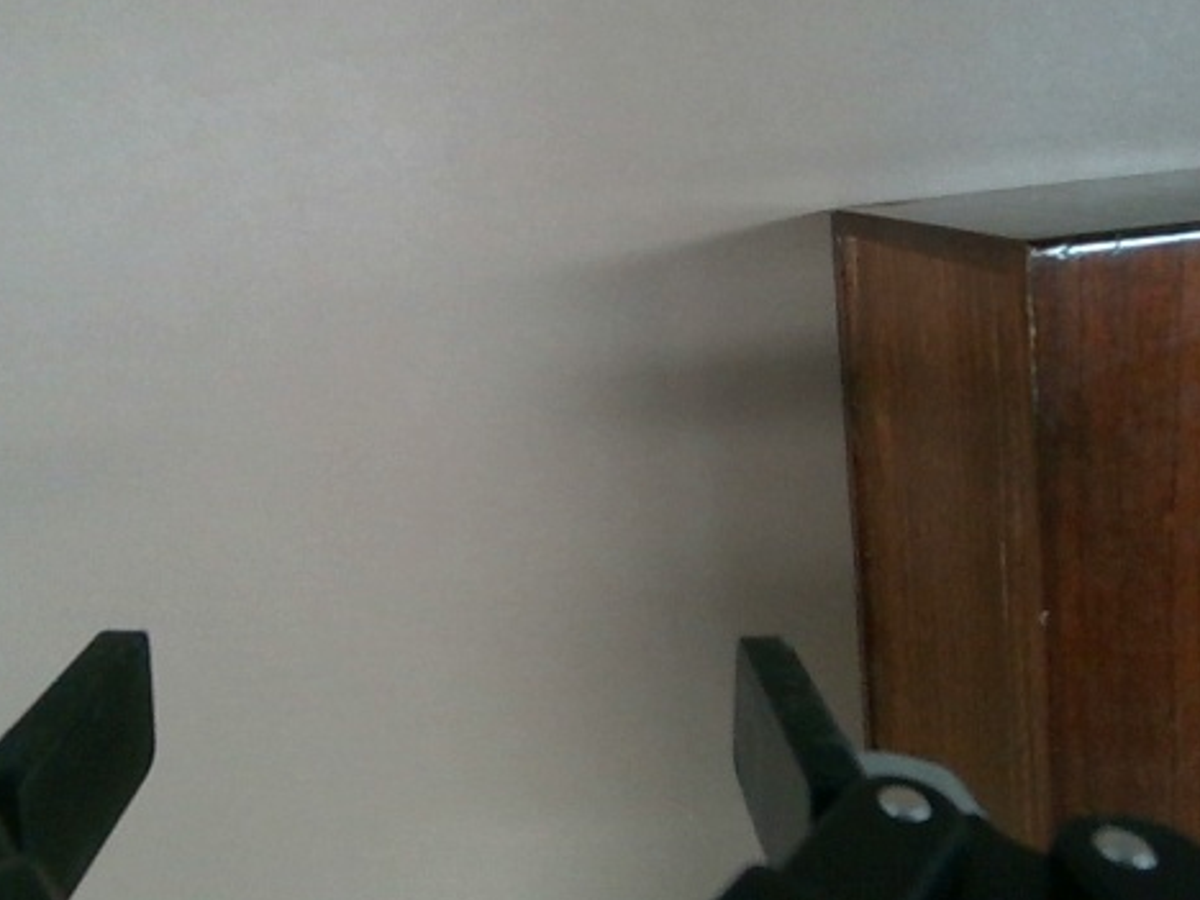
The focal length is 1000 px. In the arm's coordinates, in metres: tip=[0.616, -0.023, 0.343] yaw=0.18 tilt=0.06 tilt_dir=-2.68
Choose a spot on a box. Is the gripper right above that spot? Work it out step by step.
Box: at (1073, 508)
Where the gripper would land: (528, 362)
Error right in the picture ≈ 0.169 m
Error up in the picture ≈ -0.013 m
Picture right, in the arm's axes = (cos(yaw), sin(yaw)) = (cos(0.18), sin(0.18)) = (0.984, 0.179)
Picture up, in the arm's axes = (-sin(yaw), cos(yaw)) = (-0.179, 0.984)
Move = error right × picture right + error up × picture up = 0.169 × (0.984, 0.179) + (-0.013) × (-0.179, 0.984) = (0.169, 0.017) m
New position = tip + move = (0.616, -0.023) + (0.169, 0.017) = (0.785, -0.006) m
Distance to move = √(0.169² + 0.017²) = 0.170 m
Lined up (within 0.02 m)? 0.170 ≥ 0.02, so no
